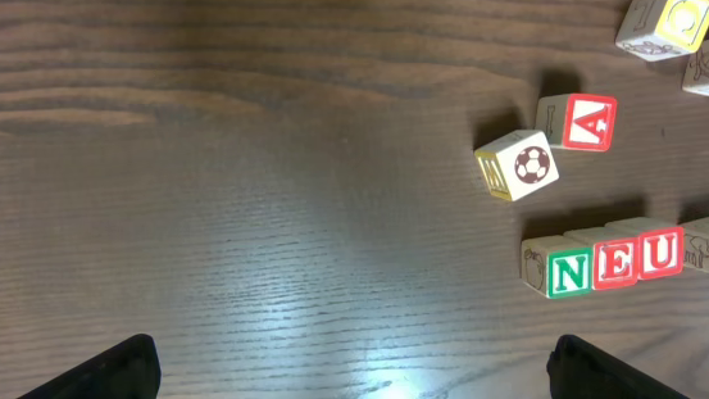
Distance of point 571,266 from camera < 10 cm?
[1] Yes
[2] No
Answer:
2
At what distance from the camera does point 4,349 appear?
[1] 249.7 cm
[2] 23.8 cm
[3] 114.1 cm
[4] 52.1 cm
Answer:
2
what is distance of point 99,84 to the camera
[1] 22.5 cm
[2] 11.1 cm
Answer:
1
